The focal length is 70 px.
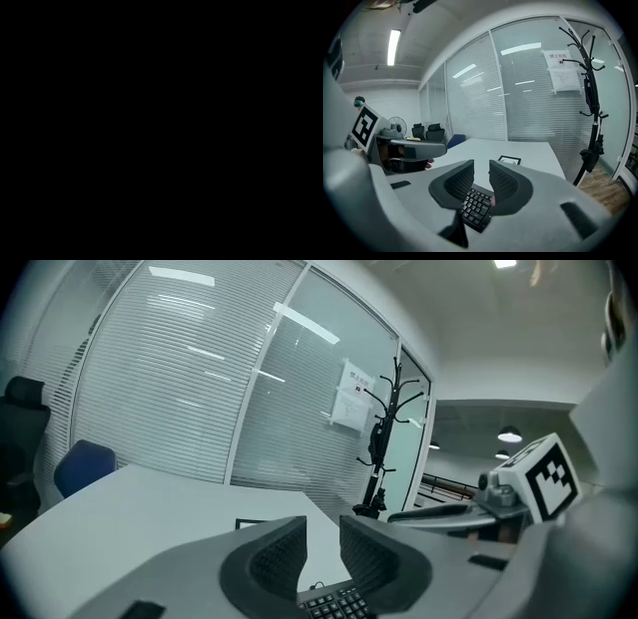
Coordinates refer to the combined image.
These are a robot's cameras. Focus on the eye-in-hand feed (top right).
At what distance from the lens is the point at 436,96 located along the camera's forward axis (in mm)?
1669

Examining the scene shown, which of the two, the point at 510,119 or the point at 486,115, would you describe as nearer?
the point at 510,119

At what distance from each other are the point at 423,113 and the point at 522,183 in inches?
129.36

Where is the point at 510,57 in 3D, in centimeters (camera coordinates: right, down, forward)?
(35.1, -76.1, 66.3)

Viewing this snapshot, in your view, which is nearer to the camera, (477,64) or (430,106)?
(477,64)

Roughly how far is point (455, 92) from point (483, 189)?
1364mm

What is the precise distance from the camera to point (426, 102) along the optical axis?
7.061 feet

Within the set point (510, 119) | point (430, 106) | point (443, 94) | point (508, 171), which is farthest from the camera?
point (430, 106)

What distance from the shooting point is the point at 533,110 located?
2.154 feet

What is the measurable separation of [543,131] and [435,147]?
88.6 cm

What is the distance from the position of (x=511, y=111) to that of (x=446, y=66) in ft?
5.423

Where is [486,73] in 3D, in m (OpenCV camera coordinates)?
(0.084, -0.644, 0.858)

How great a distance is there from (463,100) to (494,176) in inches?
46.69

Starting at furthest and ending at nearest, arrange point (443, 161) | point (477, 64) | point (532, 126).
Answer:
point (477, 64) > point (532, 126) > point (443, 161)

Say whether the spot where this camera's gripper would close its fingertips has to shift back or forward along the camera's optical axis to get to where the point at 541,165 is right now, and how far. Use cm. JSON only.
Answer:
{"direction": "forward", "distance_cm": 23.4}

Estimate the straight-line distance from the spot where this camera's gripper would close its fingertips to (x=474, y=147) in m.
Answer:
0.694

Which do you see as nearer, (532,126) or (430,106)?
(532,126)

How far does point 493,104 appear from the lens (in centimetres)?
88.8

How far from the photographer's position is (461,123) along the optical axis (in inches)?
49.27

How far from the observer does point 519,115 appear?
744mm

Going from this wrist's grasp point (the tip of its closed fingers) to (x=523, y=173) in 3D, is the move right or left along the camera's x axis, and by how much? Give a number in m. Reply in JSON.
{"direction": "right", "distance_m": 0.050}

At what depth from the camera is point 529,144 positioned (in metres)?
0.650

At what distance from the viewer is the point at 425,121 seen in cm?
239.5

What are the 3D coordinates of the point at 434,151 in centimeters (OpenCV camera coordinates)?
(-7.4, 4.5, 10.4)

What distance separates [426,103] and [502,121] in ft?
8.310

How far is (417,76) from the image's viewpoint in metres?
2.607

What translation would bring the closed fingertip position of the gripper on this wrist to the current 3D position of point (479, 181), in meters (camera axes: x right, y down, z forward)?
(0.000, 0.254, 0.222)
